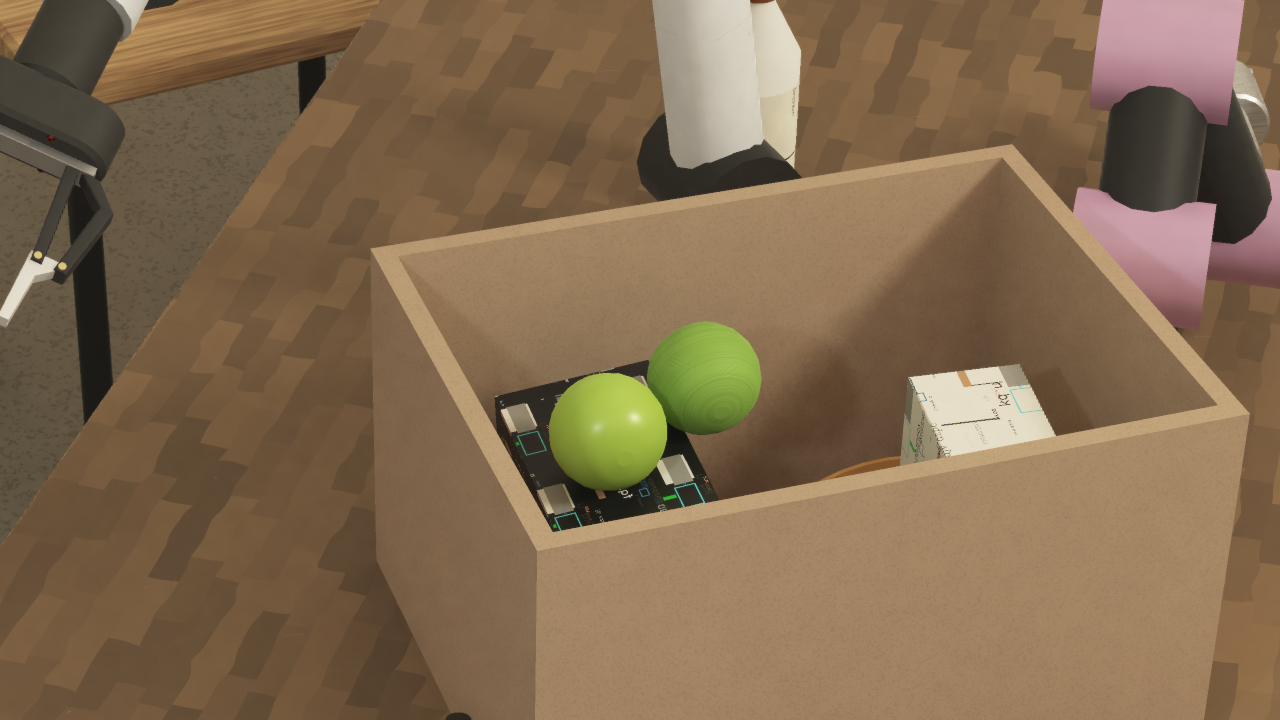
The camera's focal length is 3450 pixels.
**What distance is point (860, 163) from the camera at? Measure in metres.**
It's about 2.49 m away.

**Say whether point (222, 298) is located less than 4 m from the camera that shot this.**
Yes.

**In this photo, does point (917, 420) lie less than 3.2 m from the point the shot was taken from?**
Yes.

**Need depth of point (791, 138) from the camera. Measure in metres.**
Maybe 2.37 m.

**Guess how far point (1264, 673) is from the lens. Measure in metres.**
Roughly 2.01 m.

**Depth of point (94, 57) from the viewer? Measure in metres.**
2.01 m, roughly.

